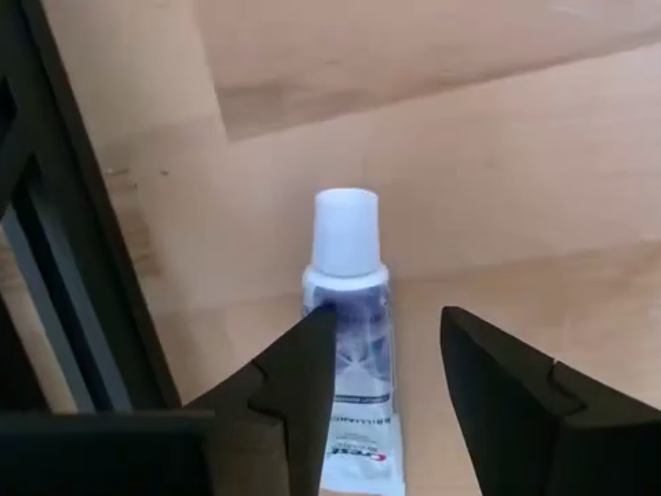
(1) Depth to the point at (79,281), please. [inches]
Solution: I'd say 5.1 in.
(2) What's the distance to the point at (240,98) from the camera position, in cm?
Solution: Looks like 12.5 cm.
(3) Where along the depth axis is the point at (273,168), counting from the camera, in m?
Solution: That's 0.129 m.
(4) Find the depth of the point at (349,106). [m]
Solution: The point at (349,106) sits about 0.119 m away.
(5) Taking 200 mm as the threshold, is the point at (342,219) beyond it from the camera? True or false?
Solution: False
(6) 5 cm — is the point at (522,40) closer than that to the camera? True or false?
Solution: False
